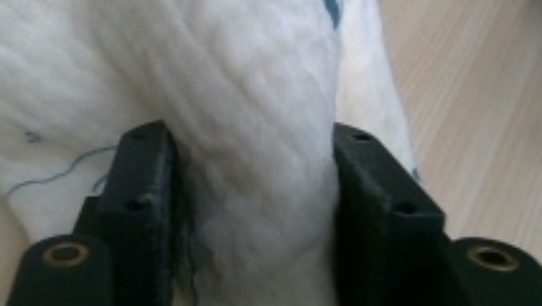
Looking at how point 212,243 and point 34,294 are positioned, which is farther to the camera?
point 212,243

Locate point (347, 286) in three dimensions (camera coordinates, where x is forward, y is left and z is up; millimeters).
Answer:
(88, -11, -20)

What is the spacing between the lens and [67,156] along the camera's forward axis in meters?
0.11

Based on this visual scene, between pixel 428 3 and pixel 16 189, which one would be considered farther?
pixel 428 3

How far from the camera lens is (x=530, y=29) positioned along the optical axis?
254 millimetres

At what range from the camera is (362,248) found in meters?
0.08

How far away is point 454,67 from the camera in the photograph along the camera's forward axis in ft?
0.73

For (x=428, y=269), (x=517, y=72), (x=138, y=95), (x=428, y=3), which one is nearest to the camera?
(x=428, y=269)

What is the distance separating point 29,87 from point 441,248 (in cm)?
7.5

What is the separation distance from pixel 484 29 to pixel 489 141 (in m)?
0.05

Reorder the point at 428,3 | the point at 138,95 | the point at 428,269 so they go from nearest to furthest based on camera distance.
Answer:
1. the point at 428,269
2. the point at 138,95
3. the point at 428,3

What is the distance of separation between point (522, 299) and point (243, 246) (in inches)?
1.53

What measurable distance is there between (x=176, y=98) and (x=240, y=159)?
0.01m

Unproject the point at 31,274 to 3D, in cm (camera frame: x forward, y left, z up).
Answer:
(6.1, 2.7, -1.4)

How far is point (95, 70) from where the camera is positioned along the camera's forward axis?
0.10m

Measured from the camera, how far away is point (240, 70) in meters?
0.09

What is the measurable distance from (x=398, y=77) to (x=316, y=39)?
11.5 centimetres

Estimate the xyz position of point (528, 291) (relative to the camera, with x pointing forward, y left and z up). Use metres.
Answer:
(0.068, -0.029, -0.016)

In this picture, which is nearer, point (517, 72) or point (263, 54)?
point (263, 54)

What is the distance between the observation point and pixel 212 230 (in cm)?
9.0

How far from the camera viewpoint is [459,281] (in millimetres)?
69

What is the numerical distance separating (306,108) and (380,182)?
0.02 metres

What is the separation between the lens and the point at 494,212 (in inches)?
8.74
